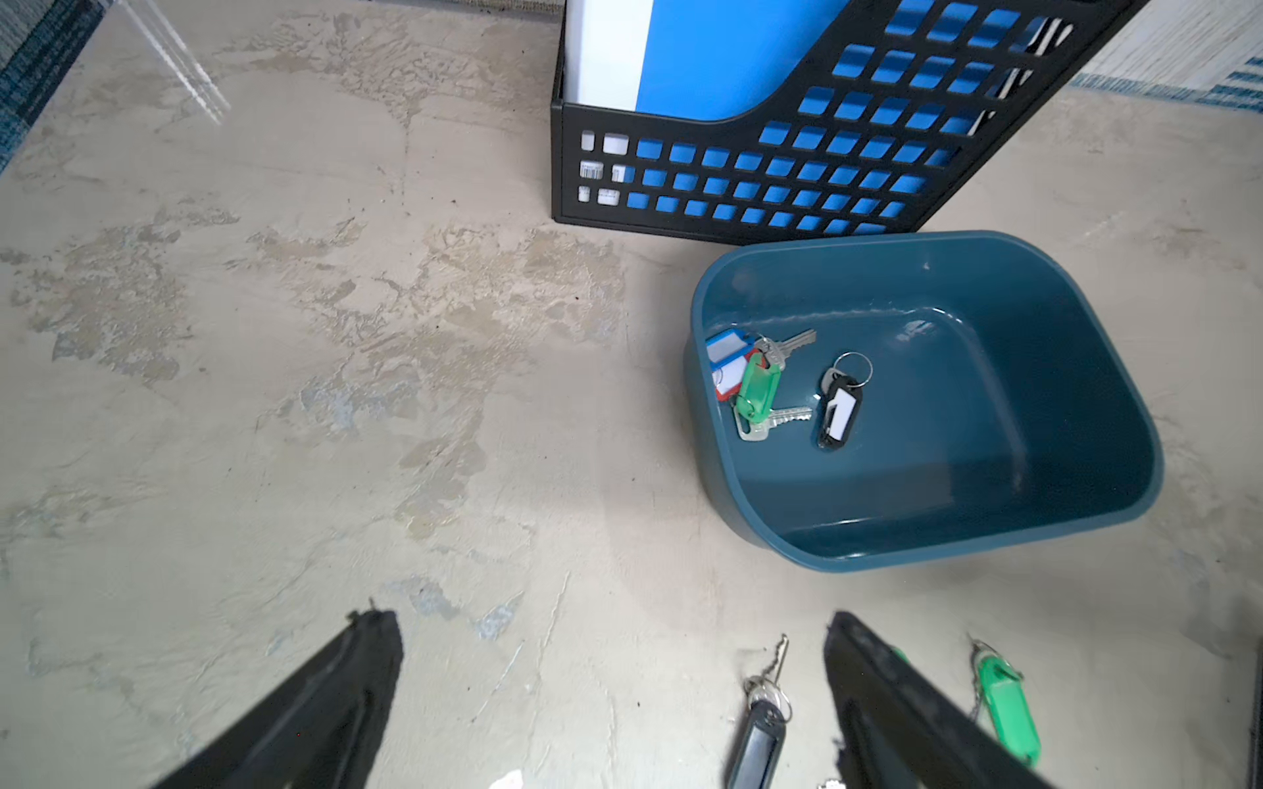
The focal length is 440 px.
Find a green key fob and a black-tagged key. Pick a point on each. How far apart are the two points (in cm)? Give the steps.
Green key fob: at (760, 379), depth ~ 28.7 cm
Black-tagged key: at (844, 396), depth ~ 29.0 cm
Offset in the image plane ~ 5.7 cm
Depth offset = 29.0 - 28.7 = 0.3 cm
Distance = sqrt(offset in the image plane**2 + depth offset**2) = sqrt(5.7**2 + 0.3**2) = 5.7 cm
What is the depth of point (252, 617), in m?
0.222
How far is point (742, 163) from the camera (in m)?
0.271
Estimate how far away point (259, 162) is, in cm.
31.9
